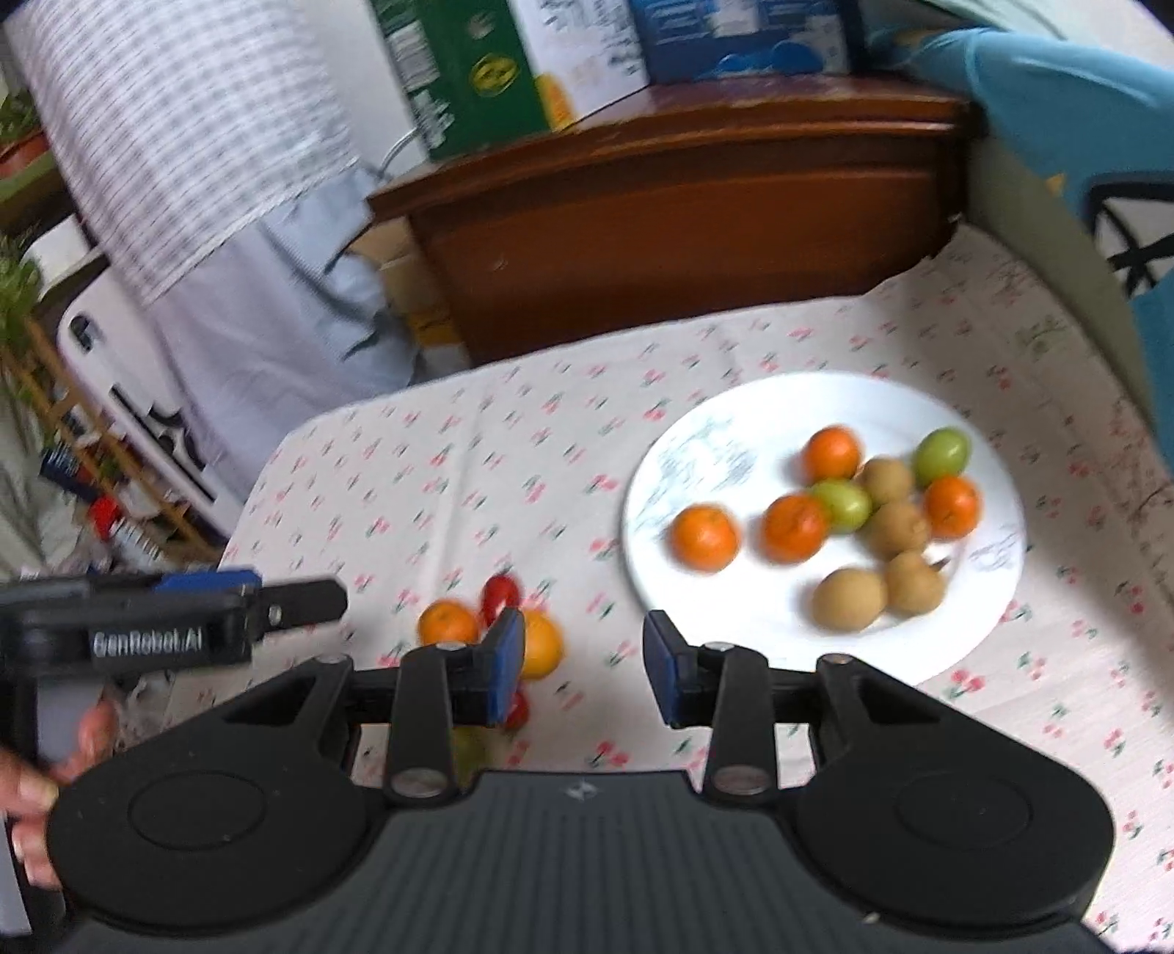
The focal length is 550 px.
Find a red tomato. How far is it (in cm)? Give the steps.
Location: (499, 591)
Edges: (480, 608), (517, 583)
Size in pixels = √((517 − 480)² + (608 − 583)²) = 45 px
Actual size ≈ 2.3 cm
Depth = focal length × actual size ÷ size in pixels = 550 × 2.3 ÷ 45 = 28.1 cm
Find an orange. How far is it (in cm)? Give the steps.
Location: (703, 534)
Edges: (680, 513), (729, 563)
Size in pixels = √((729 − 680)² + (563 − 513)²) = 70 px
Actual size ≈ 3.2 cm
Depth = focal length × actual size ÷ size in pixels = 550 × 3.2 ÷ 70 = 25.1 cm
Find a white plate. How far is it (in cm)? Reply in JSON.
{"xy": [731, 452], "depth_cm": 29.9}
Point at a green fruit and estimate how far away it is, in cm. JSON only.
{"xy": [845, 501], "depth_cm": 23.2}
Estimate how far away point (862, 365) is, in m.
0.327
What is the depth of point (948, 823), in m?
0.042
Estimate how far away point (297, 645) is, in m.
0.296
